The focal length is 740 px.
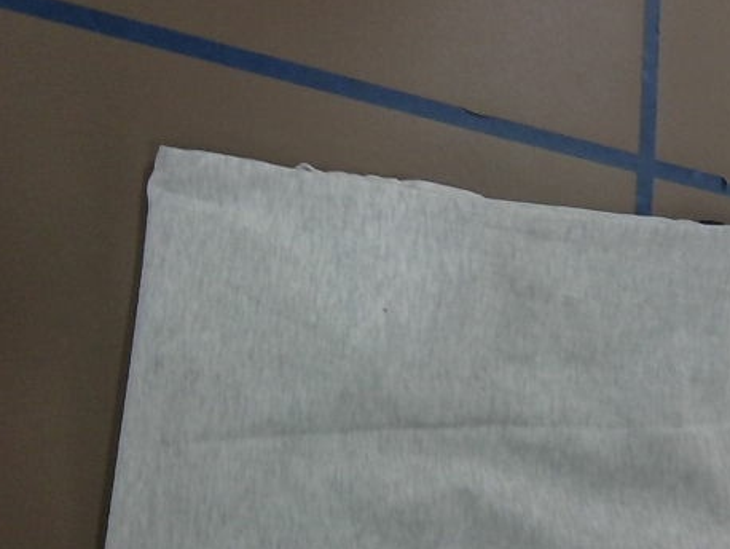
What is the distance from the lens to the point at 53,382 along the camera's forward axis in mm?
301

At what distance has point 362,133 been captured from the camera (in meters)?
0.353

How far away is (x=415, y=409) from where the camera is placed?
1.065 ft

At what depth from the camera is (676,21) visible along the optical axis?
411mm

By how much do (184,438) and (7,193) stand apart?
0.122 meters

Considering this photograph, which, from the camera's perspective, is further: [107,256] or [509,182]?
[509,182]

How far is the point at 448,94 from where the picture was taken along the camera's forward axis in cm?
36.7

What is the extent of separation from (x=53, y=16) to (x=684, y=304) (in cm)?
32.3

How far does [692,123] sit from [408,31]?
0.165m

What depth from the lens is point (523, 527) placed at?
1.076 feet

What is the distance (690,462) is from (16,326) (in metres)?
0.311

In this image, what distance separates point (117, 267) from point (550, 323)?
19.6 centimetres

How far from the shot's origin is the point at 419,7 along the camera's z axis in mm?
374

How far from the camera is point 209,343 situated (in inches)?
12.21

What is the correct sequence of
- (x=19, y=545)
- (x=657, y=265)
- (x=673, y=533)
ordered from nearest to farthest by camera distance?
(x=19, y=545)
(x=673, y=533)
(x=657, y=265)

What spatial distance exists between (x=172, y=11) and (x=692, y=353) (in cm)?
29.7

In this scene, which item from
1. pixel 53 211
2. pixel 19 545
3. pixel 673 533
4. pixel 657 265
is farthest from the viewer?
pixel 657 265

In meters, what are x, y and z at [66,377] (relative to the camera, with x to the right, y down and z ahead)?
(-0.119, 0.041, 0.303)

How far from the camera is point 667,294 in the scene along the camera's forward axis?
14.46 inches

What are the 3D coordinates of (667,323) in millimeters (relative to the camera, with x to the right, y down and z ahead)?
(152, 24, 364)

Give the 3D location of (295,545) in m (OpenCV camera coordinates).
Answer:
(-0.029, 0.111, 0.303)

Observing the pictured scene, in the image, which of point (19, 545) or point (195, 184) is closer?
point (19, 545)

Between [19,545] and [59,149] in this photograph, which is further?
[59,149]
